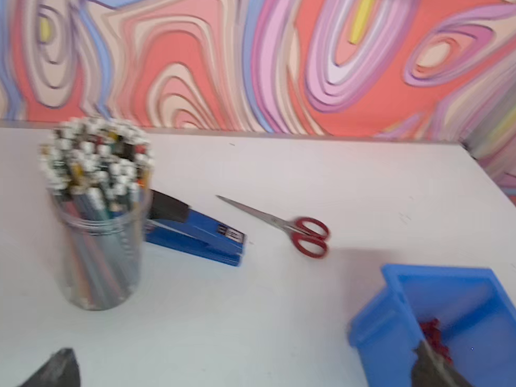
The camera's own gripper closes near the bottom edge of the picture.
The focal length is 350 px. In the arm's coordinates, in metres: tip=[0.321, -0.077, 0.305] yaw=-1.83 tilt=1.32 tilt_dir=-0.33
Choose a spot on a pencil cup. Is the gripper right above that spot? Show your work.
Pencil cup: at (99, 251)
Going straight down, the gripper lands: below the image
Error right in the image ≈ -0.076 m
Error up in the image ≈ 0.151 m
Image right, in the arm's axes = (cos(yaw), sin(yaw)) = (cos(-1.83), sin(-1.83)) = (-0.256, -0.967)
Image up, in the arm's axes = (-sin(yaw), cos(yaw)) = (0.967, -0.256)
Move = error right * image right + error up * image up = -0.076 * (-0.256, -0.967) + 0.151 * (0.967, -0.256) = (0.165, 0.035) m
Target = tip + move = (0.321, -0.077) + (0.165, 0.035) = (0.486, -0.042) m
Distance to move = sqrt(0.165^2 + 0.035^2) = 0.169 m
Lined up (within 0.02 m)? 0.169 >= 0.02, so no
